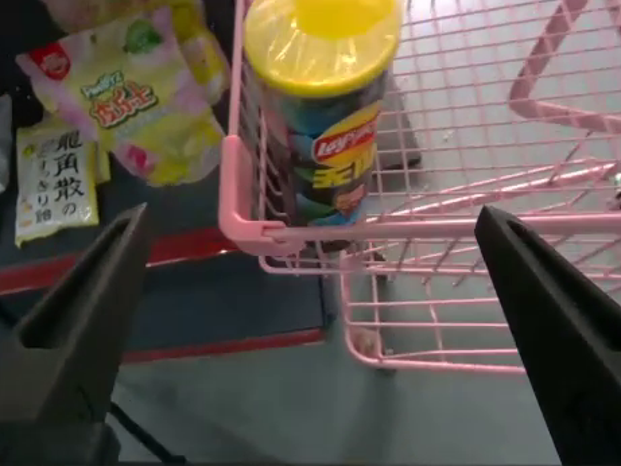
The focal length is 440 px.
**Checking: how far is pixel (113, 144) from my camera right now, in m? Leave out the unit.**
0.494

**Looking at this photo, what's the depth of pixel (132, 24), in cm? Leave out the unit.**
42.0

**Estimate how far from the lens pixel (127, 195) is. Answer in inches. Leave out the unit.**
22.6

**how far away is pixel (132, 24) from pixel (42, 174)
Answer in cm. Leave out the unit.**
28.5

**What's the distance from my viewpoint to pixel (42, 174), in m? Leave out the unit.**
0.585

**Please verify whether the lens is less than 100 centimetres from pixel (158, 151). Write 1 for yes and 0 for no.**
1

